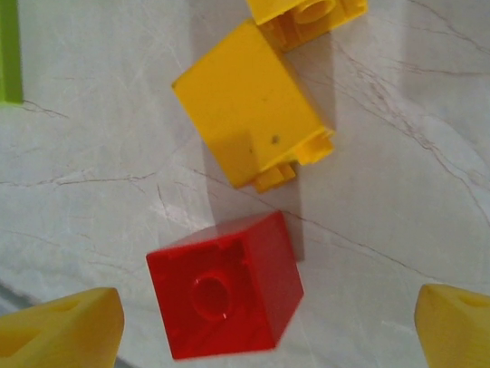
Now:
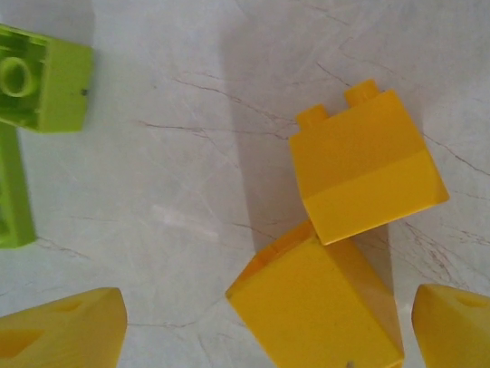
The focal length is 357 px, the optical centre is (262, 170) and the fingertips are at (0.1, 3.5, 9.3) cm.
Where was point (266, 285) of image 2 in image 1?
[206, 70]
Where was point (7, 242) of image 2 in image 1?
out of view
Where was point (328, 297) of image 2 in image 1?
[259, 74]
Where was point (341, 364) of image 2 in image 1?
[268, 139]
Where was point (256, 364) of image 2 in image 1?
[208, 211]
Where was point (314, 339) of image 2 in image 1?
[245, 117]
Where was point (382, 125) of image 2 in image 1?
out of view
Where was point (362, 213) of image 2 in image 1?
out of view
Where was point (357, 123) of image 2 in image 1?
out of view
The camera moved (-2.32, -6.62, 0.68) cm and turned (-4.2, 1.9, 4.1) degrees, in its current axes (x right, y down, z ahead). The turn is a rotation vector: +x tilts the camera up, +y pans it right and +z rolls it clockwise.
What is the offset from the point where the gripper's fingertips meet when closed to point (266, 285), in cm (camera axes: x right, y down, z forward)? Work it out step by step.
Match in image 1: (206, 70)
Lens distortion: small
Corrected for the turn = (206, 70) rotated by (4.2, -1.9, -4.1) degrees = (184, 45)
Disparity in y = 45 - 285 = -240 px
Pixels from centre = 45 - 170 = -125 px
Depth = (focal length * move down - pixels from centre * move ahead) / disparity = (357 * (-6.62) - (-125) * 0.68) / (-240) = (-2363.34 - (-85)) / (-240) = -2278.34 / (-240) = 9.5 cm
Right of the camera = (x - centre x) * depth / focal length = (266 - 262) * 9.5 / 357 = 0.1 cm
Down from the camera = (y - centre y) * depth / focal length = (285 - 170) * 9.5 / 357 = 3.1 cm
Offset = (right, down, depth) - fingertips = (0.1, 3.1, 9.5) - (0.1, 3.5, 9.3) = (0.0, -0.4, 0.2) cm
Is that point where the fingertips would close? yes
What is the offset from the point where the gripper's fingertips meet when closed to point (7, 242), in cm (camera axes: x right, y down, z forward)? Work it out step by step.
Match in image 1: out of view, so can't triangulate
Estimated depth ~ 14.6 cm
Right of the camera = (x - centre x) * depth / focal length = (7 - 262) * 14.6 / 357 = -10.4 cm
Down from the camera = (y - centre y) * depth / focal length = (242 - 170) * 14.6 / 357 = 2.9 cm
Offset = (right, down, depth) - fingertips = (-10.4, 2.9, 14.6) - (0.1, 3.5, 9.3) = (-10.5, -0.6, 5.3) cm
Is that point where the fingertips would close? no
